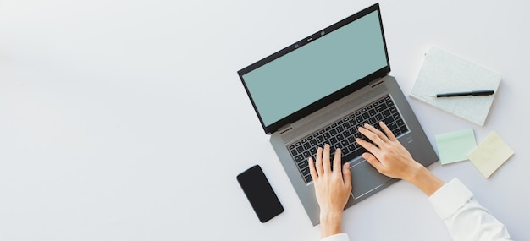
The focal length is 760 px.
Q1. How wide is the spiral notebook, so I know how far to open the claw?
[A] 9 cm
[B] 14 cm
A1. B

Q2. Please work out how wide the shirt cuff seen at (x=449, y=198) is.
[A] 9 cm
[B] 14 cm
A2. A

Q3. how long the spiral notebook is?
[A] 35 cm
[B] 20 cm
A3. B

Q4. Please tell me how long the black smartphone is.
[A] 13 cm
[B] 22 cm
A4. A

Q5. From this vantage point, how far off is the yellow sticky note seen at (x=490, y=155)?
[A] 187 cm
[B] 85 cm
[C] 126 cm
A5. A

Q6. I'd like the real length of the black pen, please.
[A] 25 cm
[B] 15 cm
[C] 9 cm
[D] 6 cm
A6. B

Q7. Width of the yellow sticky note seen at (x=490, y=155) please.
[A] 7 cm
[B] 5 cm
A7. A

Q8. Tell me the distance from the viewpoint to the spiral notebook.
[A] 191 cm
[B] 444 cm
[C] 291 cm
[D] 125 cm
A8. A

